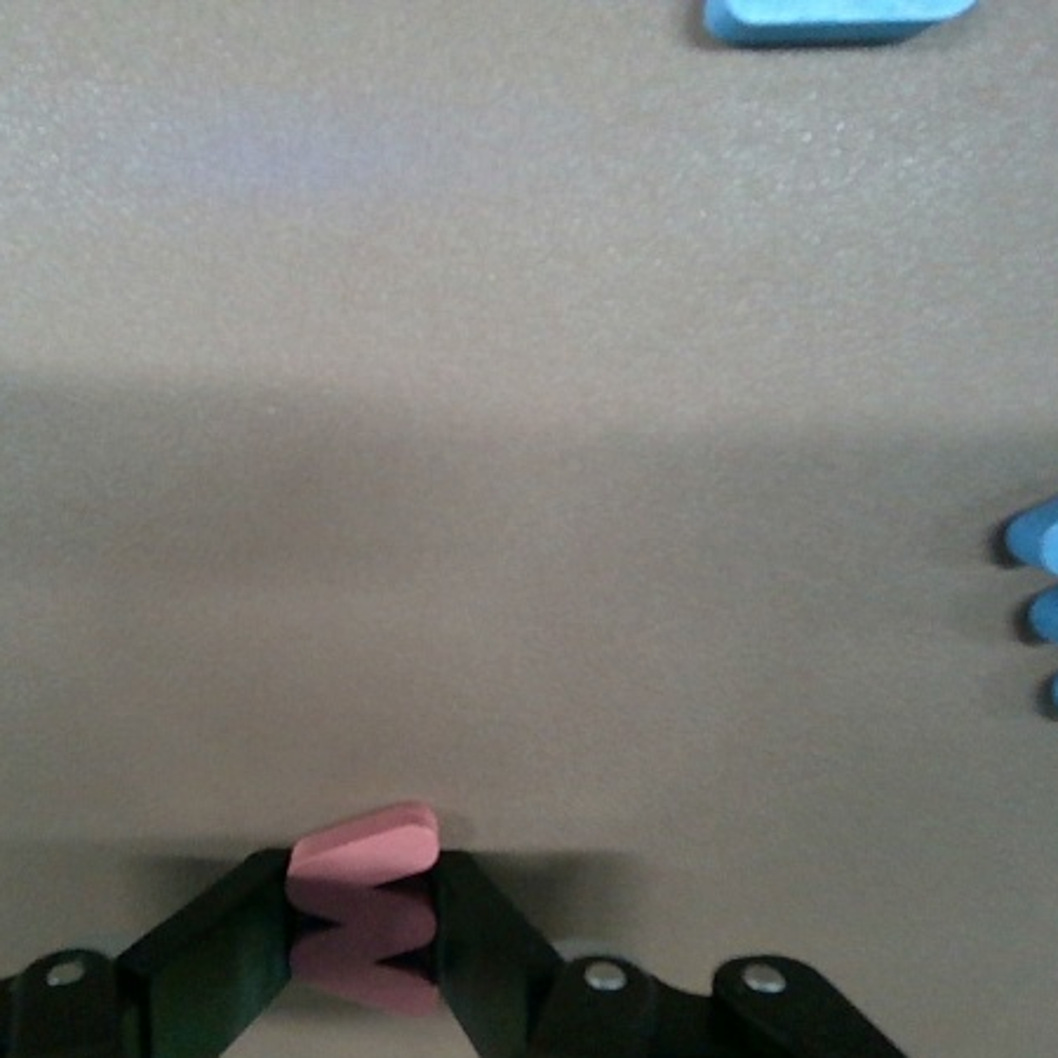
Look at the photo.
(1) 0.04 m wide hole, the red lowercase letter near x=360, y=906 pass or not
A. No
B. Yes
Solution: B. Yes
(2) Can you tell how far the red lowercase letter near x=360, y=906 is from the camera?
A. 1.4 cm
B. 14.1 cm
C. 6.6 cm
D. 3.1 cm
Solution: B. 14.1 cm
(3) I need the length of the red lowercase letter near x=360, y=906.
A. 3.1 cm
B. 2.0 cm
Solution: A. 3.1 cm
